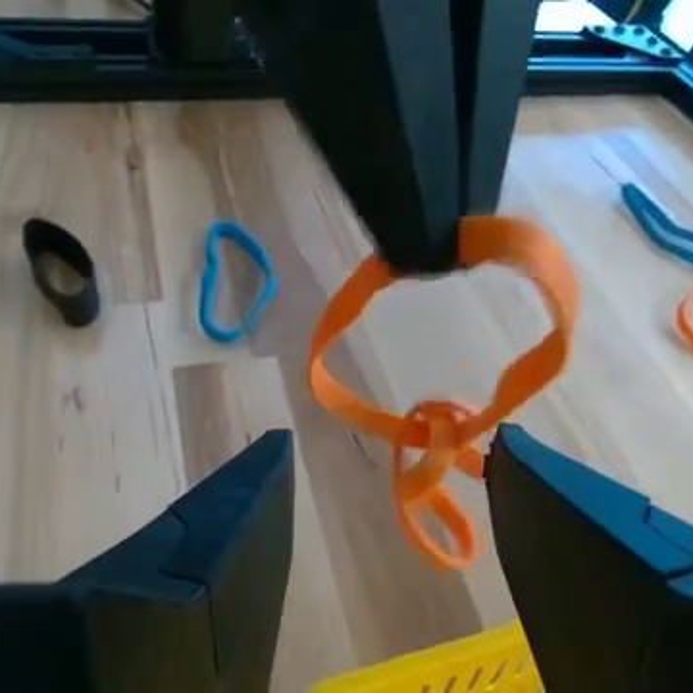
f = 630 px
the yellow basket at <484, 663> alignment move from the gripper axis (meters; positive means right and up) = [0.024, -0.067]
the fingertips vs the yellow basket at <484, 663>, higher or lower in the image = higher
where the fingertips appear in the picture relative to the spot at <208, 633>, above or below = above
